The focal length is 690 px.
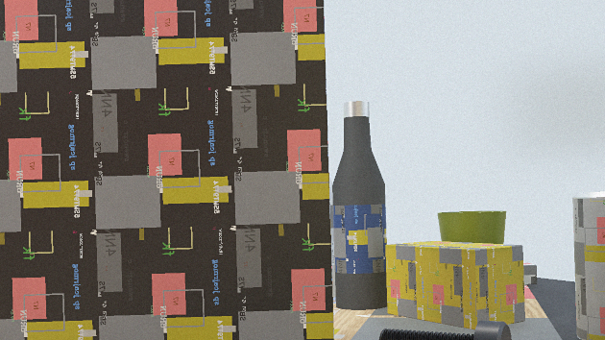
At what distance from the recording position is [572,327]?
2.008 ft

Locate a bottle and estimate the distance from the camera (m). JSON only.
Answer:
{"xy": [359, 217], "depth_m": 0.753}

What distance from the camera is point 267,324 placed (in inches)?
12.63

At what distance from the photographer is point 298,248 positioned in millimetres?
322

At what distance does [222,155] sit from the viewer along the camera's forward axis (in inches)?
12.80

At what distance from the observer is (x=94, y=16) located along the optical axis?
0.331 m

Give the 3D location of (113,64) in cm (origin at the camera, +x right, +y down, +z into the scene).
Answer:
(-8.8, -4.9, 32.9)

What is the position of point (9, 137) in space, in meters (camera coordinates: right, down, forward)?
(-0.137, -0.015, 0.330)

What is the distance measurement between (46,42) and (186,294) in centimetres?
13.5

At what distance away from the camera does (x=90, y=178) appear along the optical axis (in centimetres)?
32.7

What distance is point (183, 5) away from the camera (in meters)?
0.329

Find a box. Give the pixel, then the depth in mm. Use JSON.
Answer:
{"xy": [455, 282], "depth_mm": 634}

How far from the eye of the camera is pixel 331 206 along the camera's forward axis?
85.9 cm
